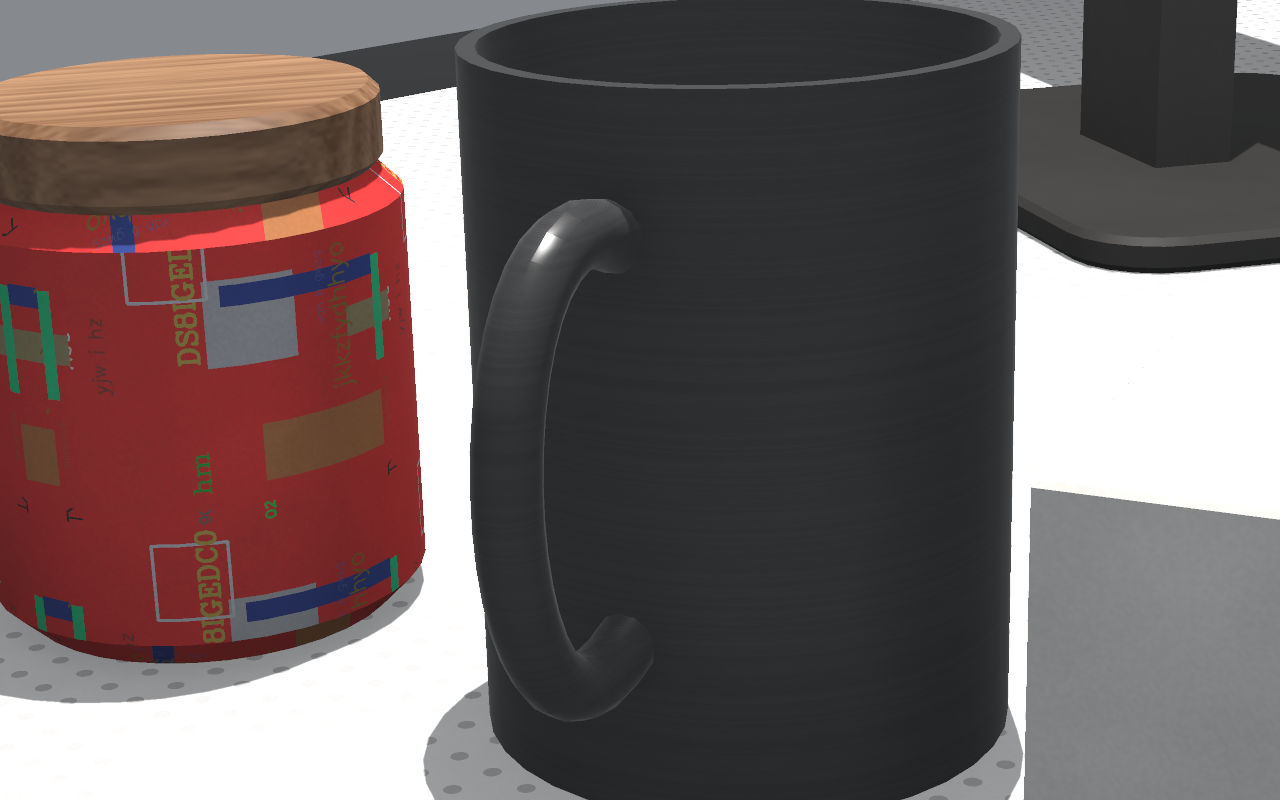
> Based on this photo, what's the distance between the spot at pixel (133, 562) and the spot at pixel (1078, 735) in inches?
7.3 in
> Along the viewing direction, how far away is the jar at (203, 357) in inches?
15.9 in
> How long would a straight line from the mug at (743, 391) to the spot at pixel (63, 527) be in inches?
5.4 in
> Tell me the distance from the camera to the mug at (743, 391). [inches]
13.5 in
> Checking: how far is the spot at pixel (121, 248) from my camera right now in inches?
15.6 in
